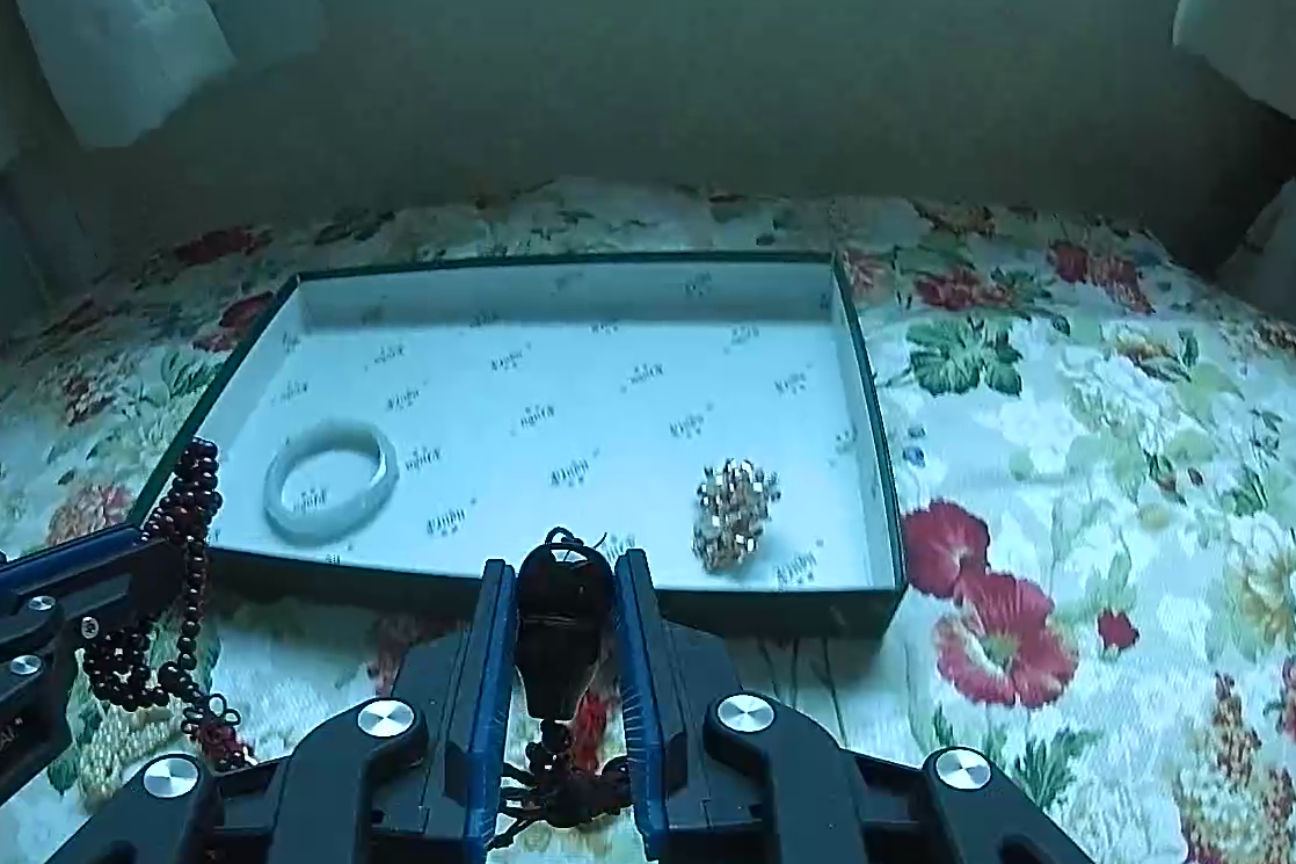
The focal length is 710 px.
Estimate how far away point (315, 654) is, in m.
0.269
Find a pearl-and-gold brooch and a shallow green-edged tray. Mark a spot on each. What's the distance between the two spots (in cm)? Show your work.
Pearl-and-gold brooch: at (735, 515), depth: about 27.5 cm
Shallow green-edged tray: at (869, 440), depth: about 28.2 cm
Gap in the image plane: about 6.8 cm
Depth gap = 28.2 - 27.5 = 0.7 cm
Total distance = sqrt(gap in the image plane^2 + depth gap^2) = sqrt(6.8^2 + 0.7^2) = 6.8 cm
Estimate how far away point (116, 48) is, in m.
0.376
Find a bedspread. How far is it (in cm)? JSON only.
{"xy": [1136, 557], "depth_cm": 23.4}
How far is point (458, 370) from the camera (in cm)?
39.0
